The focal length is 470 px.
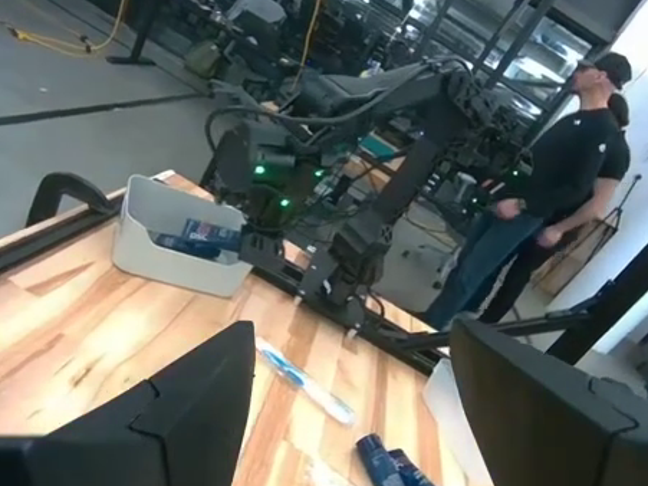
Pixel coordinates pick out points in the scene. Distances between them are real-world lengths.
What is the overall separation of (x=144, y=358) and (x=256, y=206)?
0.732 feet

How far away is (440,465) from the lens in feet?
2.047

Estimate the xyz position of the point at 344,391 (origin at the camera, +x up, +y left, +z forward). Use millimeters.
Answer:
(-209, -28, 651)

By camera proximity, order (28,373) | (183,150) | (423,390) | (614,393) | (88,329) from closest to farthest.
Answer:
(614,393)
(28,373)
(88,329)
(423,390)
(183,150)

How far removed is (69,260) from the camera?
23.01 inches

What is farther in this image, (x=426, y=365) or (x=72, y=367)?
(x=426, y=365)

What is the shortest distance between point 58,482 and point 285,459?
51.3 centimetres

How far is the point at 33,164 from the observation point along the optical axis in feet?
7.653

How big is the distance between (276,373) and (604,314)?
507mm

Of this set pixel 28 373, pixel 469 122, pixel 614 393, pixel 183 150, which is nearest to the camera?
pixel 614 393

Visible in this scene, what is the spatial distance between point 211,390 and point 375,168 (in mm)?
2061

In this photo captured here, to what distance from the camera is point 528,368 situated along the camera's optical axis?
7.8cm

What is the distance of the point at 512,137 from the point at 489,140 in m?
0.030

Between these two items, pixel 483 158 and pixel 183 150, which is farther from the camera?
pixel 183 150

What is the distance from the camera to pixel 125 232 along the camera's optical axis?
59.9 cm

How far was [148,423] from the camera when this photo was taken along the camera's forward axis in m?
0.060

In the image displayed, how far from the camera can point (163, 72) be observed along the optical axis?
4.942 meters

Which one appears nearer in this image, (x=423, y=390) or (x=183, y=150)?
(x=423, y=390)

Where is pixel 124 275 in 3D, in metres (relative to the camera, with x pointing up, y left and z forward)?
(-0.043, 0.268, 0.618)

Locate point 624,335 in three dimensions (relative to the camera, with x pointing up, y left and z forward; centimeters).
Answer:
(-87.2, -282.3, 437.1)

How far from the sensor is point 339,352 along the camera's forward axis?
28.61 inches

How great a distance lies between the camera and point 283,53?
4.438 metres

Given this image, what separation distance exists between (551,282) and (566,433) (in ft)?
15.172
